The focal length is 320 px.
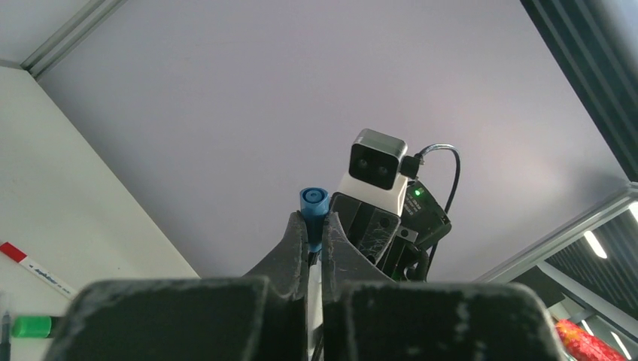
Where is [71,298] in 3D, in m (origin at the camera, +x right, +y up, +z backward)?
(-0.360, -0.170, -0.463)

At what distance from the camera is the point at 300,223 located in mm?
127

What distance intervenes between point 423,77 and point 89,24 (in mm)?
744

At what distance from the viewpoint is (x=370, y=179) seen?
0.28m

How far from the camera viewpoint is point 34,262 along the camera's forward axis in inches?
17.56

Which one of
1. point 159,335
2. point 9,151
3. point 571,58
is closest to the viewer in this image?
point 159,335

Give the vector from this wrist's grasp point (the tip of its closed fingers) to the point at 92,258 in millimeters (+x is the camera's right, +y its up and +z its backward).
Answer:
(-380, -111, -387)

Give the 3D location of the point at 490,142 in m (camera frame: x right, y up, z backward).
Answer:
(0.388, 0.090, -0.736)

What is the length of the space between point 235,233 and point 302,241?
2.380 ft

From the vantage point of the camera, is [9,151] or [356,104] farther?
[356,104]

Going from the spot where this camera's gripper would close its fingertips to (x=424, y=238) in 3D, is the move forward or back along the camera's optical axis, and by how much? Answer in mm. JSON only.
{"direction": "forward", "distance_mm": 183}

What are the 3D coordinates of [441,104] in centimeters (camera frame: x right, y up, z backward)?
(27.1, 17.3, -72.5)

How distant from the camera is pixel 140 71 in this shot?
731 mm

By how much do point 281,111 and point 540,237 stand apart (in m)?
0.69

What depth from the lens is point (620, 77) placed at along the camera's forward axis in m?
1.79

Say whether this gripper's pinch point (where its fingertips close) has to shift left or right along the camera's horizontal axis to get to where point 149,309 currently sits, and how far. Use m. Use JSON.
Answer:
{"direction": "left", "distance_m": 0.016}

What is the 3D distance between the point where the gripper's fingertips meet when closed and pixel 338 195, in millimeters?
116

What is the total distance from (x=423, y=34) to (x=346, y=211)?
595mm

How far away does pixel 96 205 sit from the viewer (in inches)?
24.20

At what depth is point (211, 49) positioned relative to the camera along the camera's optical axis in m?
0.72

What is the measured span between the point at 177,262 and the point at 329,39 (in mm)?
594

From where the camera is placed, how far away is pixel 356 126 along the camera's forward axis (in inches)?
29.20

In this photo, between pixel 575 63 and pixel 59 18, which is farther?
pixel 575 63

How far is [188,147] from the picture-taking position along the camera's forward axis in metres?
0.76

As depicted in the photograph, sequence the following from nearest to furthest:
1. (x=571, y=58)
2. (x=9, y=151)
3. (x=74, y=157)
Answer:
(x=9, y=151), (x=74, y=157), (x=571, y=58)

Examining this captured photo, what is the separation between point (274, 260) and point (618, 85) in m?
2.48

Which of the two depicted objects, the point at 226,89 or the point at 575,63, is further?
the point at 575,63
